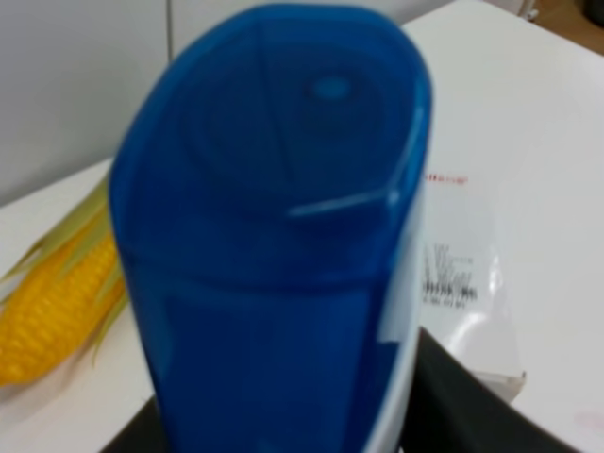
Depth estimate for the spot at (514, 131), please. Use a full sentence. The estimated depth of the spot at (514, 131) from the camera is 47.5 centimeters.
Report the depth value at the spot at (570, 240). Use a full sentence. The spot at (570, 240) is at a depth of 38.2 centimeters.
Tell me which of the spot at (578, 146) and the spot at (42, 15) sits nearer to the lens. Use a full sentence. When the spot at (578, 146) and the spot at (42, 15) are compared by distance to the camera, the closer is the spot at (42, 15).
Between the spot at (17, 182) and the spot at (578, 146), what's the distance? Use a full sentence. Between the spot at (17, 182) and the spot at (578, 146), the distance is 42.1 centimeters.
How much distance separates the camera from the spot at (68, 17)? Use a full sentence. The spot at (68, 17) sits 31.7 centimeters from the camera.
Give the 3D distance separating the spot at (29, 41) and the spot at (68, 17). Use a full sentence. The segment joining the spot at (29, 41) and the spot at (68, 17) has a length of 2.5 centimeters.
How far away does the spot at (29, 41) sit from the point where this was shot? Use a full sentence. Seen from the camera, the spot at (29, 41) lies at a depth of 30.9 centimeters.
